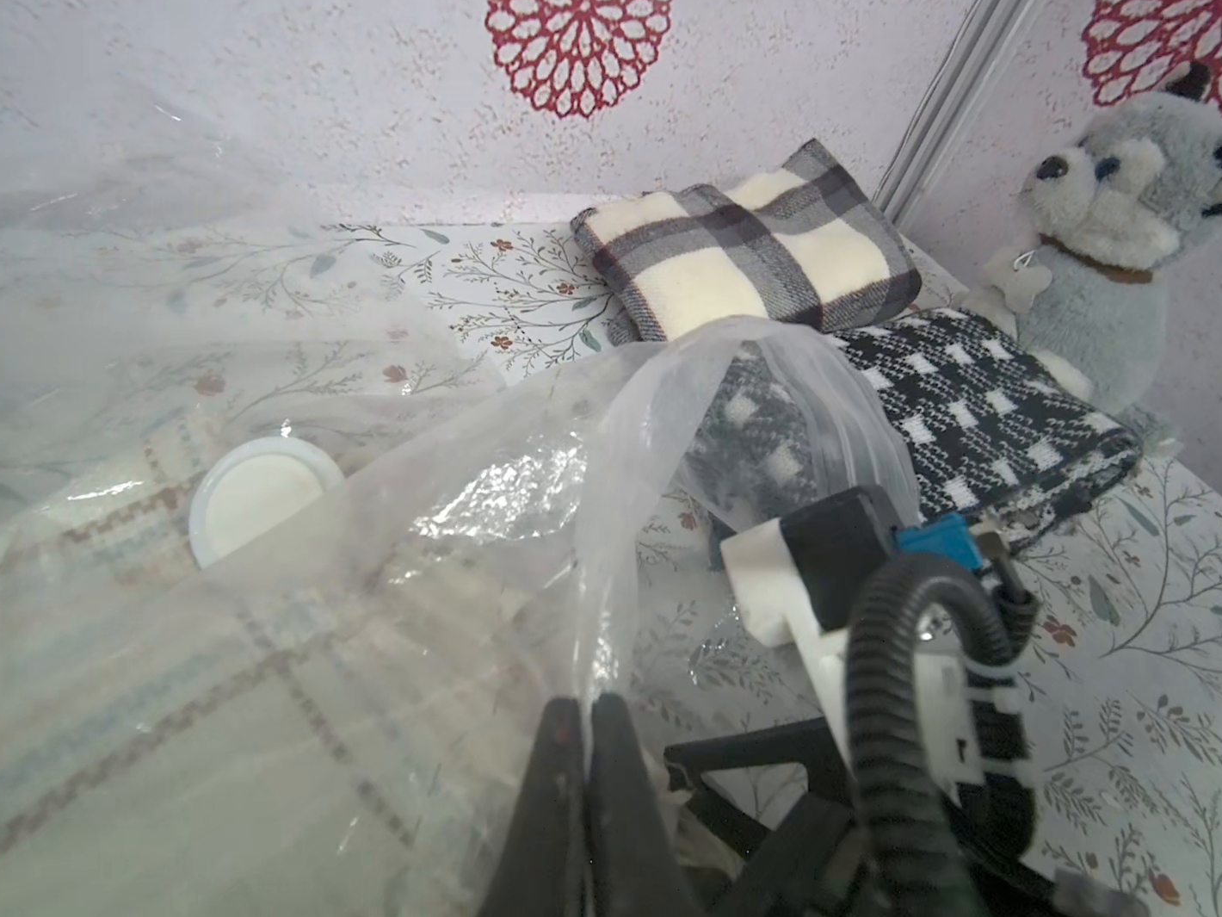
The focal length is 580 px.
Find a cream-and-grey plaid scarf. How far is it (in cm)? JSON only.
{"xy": [750, 263], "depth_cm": 43.8}
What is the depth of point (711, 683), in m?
0.273
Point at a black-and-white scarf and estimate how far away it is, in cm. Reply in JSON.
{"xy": [975, 425], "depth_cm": 35.9}
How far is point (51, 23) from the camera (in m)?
0.367
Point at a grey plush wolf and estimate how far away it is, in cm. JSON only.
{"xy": [1109, 244], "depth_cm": 39.4}
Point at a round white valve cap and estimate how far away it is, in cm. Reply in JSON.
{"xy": [262, 497], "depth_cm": 25.9}
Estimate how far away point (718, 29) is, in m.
0.533
